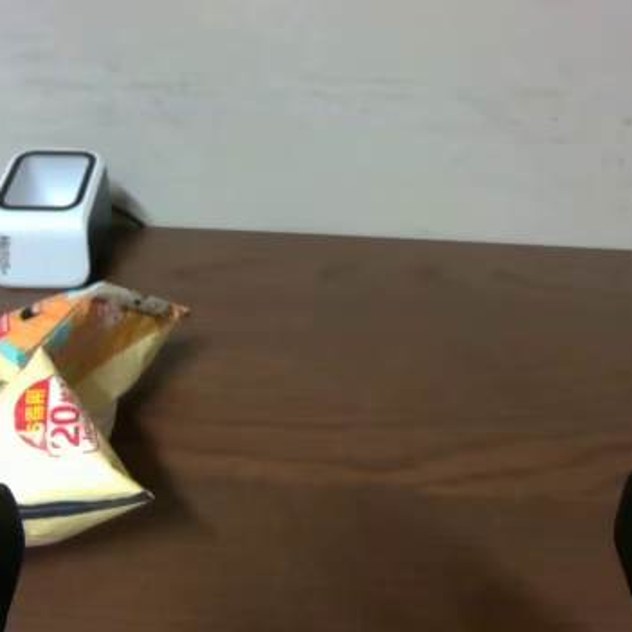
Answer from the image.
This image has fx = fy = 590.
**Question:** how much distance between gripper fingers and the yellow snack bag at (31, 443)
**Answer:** The yellow snack bag at (31, 443) is 17.3 cm away.

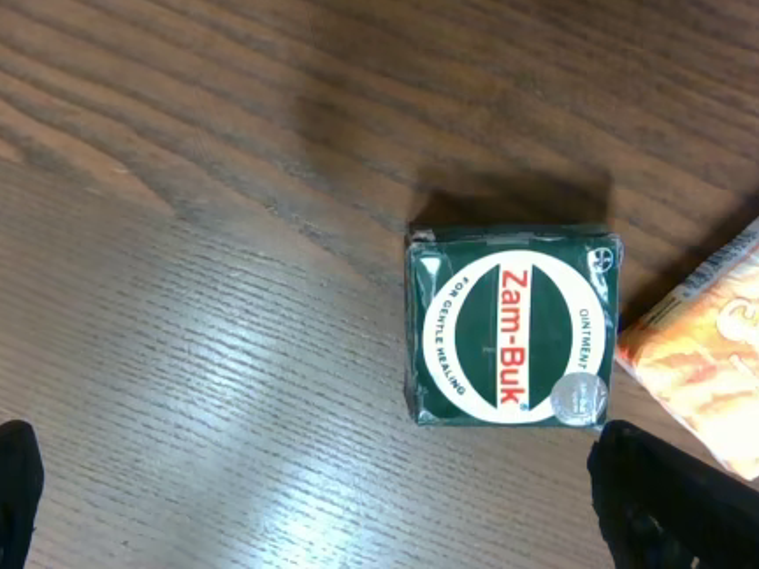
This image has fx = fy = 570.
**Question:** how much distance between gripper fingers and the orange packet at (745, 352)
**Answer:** The orange packet at (745, 352) is 14.7 cm away.

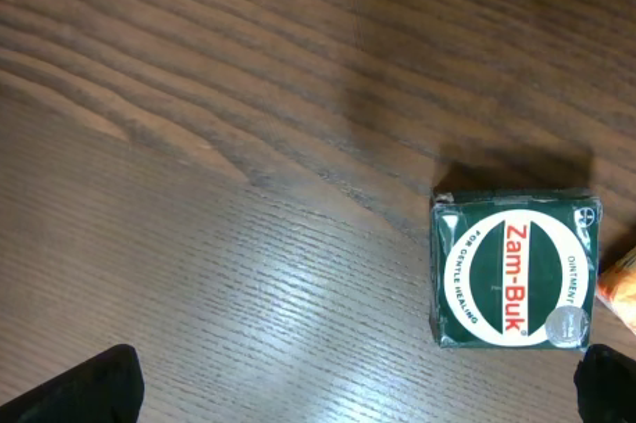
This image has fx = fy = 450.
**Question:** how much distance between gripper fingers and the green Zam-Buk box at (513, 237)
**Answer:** The green Zam-Buk box at (513, 237) is 10.1 cm away.

